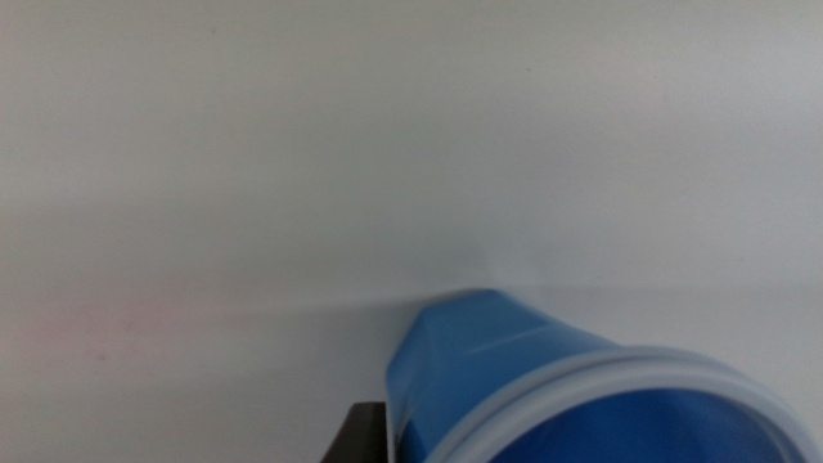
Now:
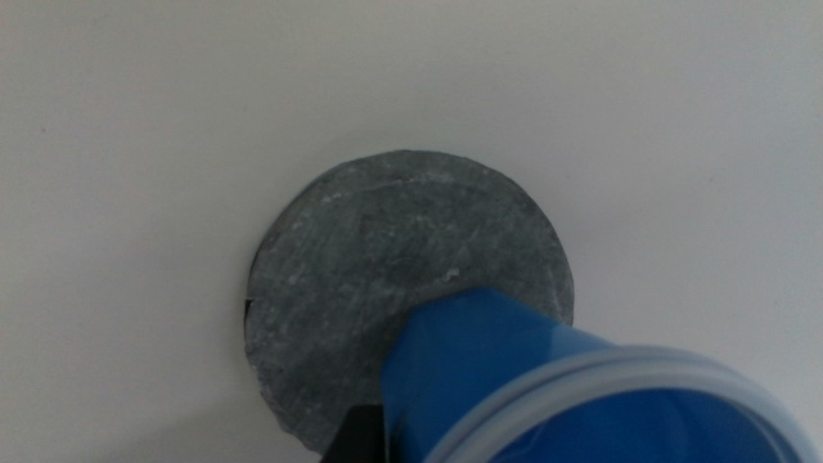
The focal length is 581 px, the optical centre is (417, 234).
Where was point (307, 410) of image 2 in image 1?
out of view
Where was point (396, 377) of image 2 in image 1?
moved
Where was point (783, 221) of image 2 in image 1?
out of view
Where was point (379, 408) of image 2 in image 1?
on the gripper
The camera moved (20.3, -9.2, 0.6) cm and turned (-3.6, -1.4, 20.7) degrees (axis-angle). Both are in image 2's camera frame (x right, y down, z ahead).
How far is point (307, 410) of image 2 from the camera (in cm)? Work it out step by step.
Match in image 1: out of view, so can't triangulate
Depth by eye: about 14.7 cm
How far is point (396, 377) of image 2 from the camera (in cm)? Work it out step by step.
Match in image 1: it moved, so can't triangulate
Depth by eye: about 13.8 cm
